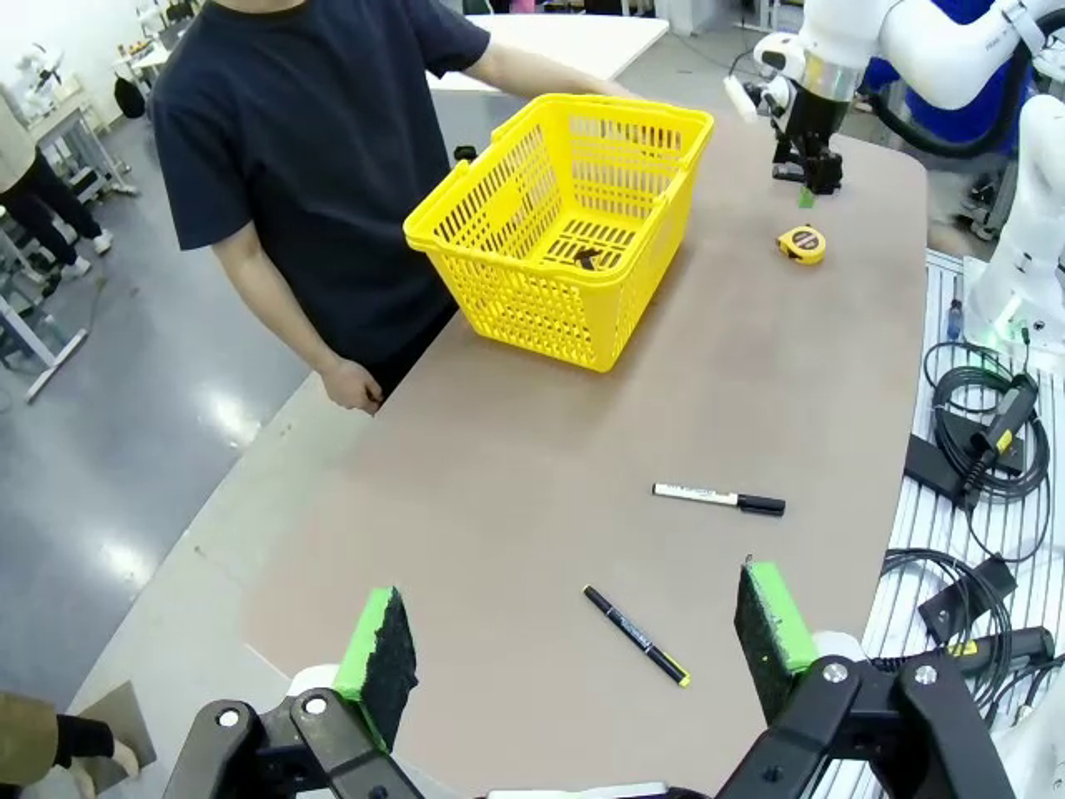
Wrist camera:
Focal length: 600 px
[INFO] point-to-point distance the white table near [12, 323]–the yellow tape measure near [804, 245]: 3188 mm
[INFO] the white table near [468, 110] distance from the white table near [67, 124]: 3483 mm
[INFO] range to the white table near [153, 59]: 3489 mm
